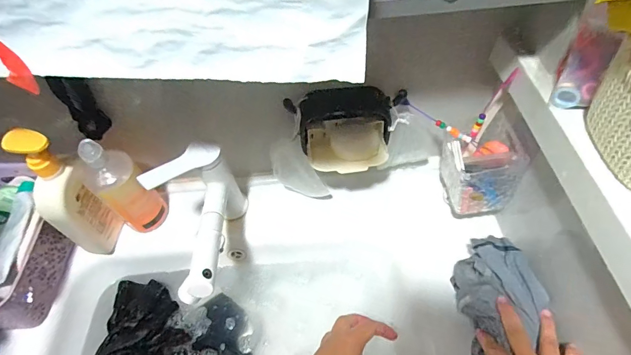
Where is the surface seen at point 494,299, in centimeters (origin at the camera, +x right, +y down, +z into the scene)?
(21.6, 14.7, 47.0)

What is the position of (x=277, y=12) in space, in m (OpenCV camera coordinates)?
(-0.026, -0.113, 0.267)

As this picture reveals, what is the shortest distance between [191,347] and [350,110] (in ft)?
1.384

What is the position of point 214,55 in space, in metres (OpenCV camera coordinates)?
(-0.074, -0.090, 0.288)

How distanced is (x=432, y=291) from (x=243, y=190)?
0.343 m

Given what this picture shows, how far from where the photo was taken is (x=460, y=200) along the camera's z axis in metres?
0.542

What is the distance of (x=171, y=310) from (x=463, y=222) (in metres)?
0.486

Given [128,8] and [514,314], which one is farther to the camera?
[514,314]

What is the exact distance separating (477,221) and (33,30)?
0.590 meters

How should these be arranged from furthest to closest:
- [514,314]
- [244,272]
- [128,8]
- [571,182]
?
1. [244,272]
2. [514,314]
3. [571,182]
4. [128,8]

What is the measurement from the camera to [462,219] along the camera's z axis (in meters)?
0.616

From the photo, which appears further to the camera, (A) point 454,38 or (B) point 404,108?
(B) point 404,108

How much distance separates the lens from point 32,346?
21.41 inches

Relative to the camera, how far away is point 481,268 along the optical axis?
0.493m

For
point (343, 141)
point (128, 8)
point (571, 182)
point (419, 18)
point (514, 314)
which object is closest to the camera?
point (128, 8)

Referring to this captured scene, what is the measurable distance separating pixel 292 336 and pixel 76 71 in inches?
18.27

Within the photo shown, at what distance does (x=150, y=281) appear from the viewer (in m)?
0.661

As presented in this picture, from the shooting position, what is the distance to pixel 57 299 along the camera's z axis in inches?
23.03

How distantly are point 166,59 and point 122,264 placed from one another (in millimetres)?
481

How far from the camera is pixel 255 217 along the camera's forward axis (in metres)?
0.656

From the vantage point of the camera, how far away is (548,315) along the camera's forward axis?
0.454 m

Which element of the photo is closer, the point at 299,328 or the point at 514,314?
the point at 514,314

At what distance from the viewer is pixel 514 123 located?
519mm
